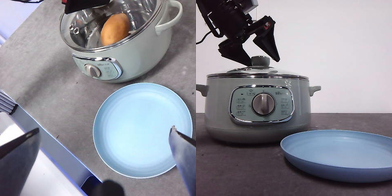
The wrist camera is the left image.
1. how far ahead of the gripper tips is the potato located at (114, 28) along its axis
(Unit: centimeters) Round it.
33
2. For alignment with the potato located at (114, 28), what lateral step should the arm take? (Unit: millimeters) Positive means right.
22
